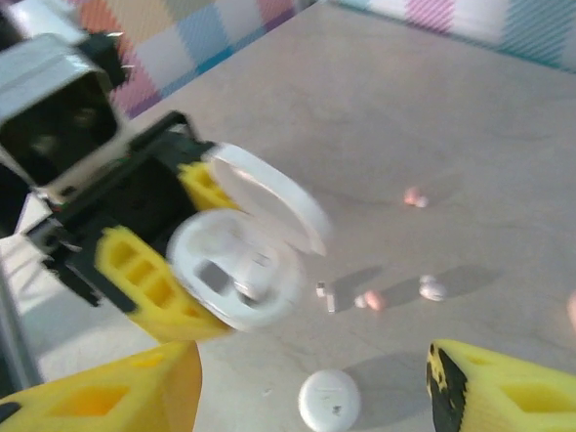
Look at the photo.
the charging case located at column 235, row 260 left or right of hand = left
forward gap from the jaw tips along the approach axis to the charging case (centimeters) = 6.0
